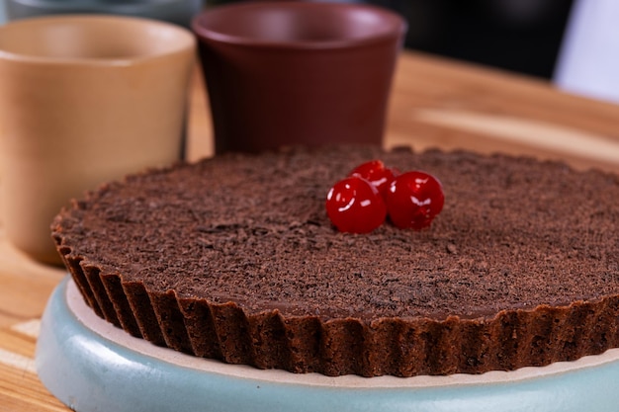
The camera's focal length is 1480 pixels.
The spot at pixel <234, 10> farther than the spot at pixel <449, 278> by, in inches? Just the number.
7.1

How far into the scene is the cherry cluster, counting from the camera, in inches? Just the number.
20.6

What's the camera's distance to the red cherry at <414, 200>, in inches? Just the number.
20.1

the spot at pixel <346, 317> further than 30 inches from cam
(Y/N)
N

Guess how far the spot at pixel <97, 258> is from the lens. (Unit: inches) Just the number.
19.5

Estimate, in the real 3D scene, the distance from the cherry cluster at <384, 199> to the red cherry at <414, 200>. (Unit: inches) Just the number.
0.7

